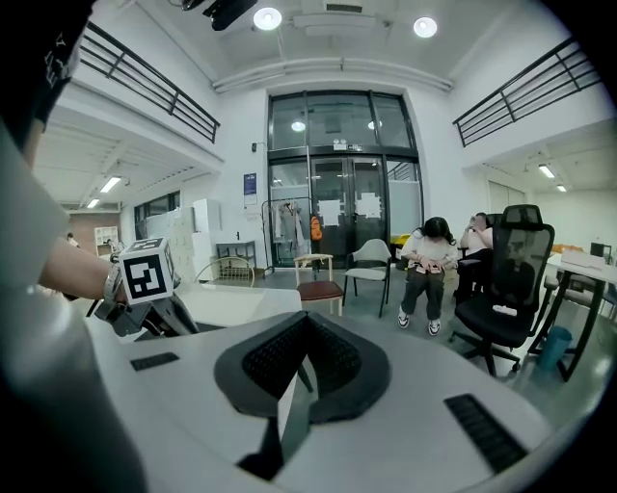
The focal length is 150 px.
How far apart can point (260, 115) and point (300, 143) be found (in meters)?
1.134

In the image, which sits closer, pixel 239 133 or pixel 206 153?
pixel 206 153

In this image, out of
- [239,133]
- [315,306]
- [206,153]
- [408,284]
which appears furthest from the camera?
[239,133]

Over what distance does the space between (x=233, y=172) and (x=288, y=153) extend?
4.064 ft

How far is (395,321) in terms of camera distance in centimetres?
124.2

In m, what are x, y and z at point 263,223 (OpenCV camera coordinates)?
(-0.925, -0.367, 2.810)

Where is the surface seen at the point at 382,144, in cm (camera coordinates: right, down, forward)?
(158.4, -214.9, 267.4)

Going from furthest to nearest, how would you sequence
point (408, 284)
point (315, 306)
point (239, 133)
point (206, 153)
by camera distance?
point (239, 133) → point (206, 153) → point (315, 306) → point (408, 284)

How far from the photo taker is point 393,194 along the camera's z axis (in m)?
2.810

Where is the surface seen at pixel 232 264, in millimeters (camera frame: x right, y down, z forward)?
(-1599, 456, 2793)

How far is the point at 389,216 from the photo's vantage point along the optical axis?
281.9 cm

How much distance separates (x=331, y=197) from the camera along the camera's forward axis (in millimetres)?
2902

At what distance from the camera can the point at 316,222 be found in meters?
2.588

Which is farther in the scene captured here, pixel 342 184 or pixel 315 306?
pixel 342 184

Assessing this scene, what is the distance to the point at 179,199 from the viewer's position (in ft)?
10.198

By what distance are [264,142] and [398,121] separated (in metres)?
3.199

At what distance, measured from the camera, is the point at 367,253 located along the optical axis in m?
1.741

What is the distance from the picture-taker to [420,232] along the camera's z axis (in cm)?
112.0

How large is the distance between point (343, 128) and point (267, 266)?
3.464 metres

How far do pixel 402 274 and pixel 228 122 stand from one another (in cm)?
500.1

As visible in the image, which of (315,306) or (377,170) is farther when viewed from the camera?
(377,170)

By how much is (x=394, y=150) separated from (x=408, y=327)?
10.853 ft

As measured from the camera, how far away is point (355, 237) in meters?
2.965
